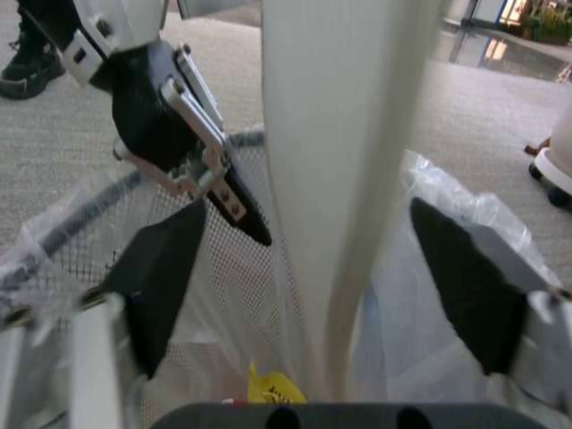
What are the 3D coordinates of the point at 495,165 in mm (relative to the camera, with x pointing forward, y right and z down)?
(1298, 950, -164)

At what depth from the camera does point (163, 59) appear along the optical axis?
0.473 feet

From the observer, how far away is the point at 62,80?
1050mm

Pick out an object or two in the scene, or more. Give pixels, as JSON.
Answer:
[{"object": "yellow scrap", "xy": [273, 387]}]

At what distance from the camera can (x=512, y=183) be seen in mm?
1203

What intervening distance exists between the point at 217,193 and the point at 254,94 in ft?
3.890

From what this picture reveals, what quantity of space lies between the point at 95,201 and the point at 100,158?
0.784 m

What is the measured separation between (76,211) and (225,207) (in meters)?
0.073

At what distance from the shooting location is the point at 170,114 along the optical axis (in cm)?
13.0

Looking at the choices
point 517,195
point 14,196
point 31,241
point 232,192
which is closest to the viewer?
point 31,241

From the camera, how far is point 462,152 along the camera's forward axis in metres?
1.329

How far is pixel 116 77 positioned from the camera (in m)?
0.130

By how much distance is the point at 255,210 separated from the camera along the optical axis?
0.603 ft

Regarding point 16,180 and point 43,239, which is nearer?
point 43,239

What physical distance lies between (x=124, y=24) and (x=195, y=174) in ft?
0.187

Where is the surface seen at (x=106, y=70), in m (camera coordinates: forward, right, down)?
(0.127, -0.079, -0.048)

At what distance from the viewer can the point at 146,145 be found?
132 millimetres

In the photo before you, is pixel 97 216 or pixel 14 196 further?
pixel 14 196
